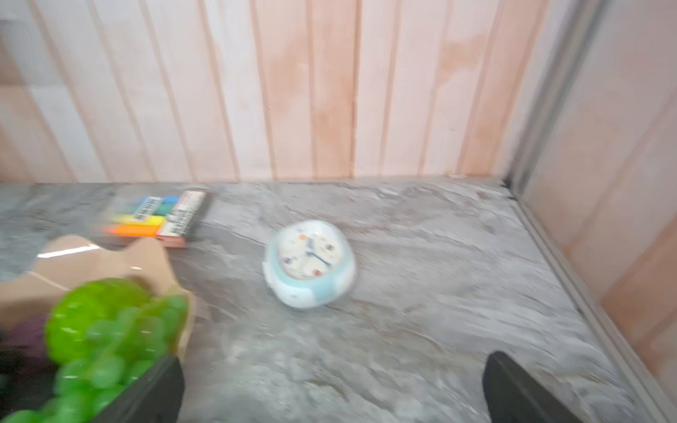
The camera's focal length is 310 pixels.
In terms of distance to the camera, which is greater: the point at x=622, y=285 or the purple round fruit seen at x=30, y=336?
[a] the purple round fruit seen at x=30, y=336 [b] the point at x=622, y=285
b
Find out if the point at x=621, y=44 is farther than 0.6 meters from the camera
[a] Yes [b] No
b
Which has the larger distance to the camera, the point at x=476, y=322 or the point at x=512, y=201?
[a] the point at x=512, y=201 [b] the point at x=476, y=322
a
